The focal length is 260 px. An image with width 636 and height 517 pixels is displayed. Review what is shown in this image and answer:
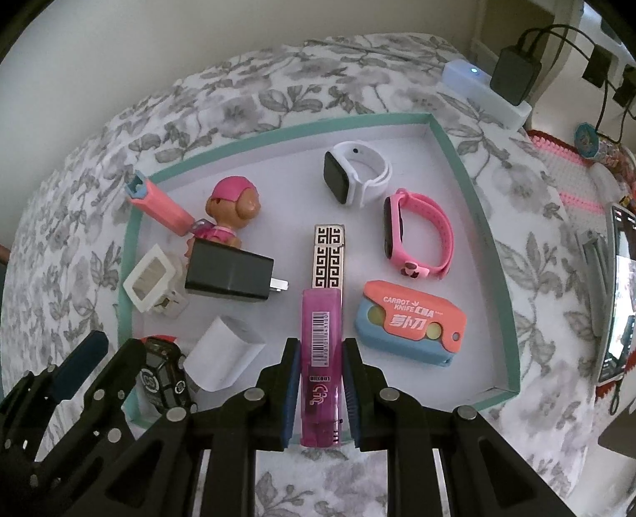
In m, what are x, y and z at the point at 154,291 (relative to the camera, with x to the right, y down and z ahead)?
(-0.128, 0.023, 0.171)

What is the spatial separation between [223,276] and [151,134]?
0.285 m

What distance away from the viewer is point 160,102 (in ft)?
1.066

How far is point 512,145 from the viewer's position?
0.201 metres

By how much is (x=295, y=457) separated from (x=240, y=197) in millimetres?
189

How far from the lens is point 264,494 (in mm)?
131

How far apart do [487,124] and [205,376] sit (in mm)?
348

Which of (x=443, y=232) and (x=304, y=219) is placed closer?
(x=443, y=232)

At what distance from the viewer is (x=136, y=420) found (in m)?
0.140

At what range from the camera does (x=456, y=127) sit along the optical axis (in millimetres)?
215

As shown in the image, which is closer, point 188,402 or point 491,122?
point 188,402

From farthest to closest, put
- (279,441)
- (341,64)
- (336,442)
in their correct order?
(341,64) > (336,442) > (279,441)

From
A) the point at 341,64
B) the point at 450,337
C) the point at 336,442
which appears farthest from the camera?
the point at 341,64

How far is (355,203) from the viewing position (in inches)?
7.12

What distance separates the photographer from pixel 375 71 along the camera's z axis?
0.851 feet

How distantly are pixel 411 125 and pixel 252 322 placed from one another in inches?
8.35

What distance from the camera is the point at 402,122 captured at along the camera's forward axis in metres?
0.196

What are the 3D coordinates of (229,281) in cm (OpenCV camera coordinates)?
(-5.0, 1.3, 14.0)

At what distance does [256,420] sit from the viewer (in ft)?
0.221

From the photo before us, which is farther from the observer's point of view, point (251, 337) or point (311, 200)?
point (311, 200)

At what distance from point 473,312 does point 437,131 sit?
0.151m

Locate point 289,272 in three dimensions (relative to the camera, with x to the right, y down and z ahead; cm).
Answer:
(-2.1, 1.0, 18.5)

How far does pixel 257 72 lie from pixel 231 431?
0.400 metres
